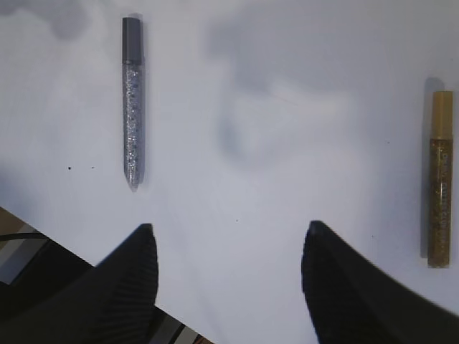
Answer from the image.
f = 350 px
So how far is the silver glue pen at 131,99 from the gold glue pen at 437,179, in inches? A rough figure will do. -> 9 inches.
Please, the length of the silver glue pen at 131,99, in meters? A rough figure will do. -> 0.13 meters.
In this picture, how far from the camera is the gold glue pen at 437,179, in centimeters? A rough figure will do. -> 24 centimeters.
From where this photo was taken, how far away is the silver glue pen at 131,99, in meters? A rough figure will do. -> 0.26 meters.
